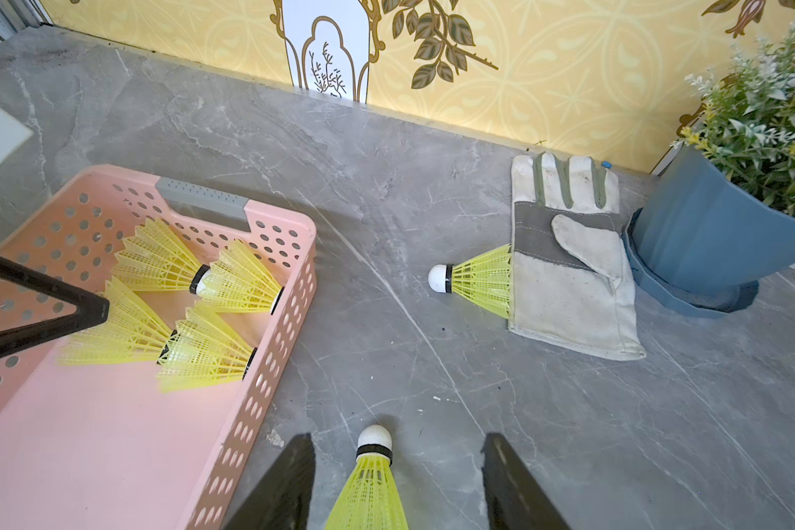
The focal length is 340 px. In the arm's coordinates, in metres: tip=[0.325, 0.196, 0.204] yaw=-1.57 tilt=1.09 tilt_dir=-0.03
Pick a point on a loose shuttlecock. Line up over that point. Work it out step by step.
Loose shuttlecock: pixel (369, 493)
Where the gripper would land: (378, 494)
Offset right in the picture ≈ -0.007 m
Offset up in the picture ≈ 0.001 m
Picture right, in the arm's axes = (cos(yaw), sin(yaw)) = (cos(-1.57), sin(-1.57)) = (0.001, -1.000)
Picture up, in the arm's axes = (-sin(yaw), cos(yaw)) = (1.000, 0.001)
Move = offset right · picture right + offset up · picture up = -0.007 · (0.001, -1.000) + 0.001 · (1.000, 0.001) = (0.001, 0.007) m
Target = tip + move = (0.325, 0.196) + (0.001, 0.007) = (0.326, 0.203) m
Distance to move = √(0.001² + 0.007²) = 0.007 m
Already lined up (within 0.02 m)? 0.007 < 0.02, so yes
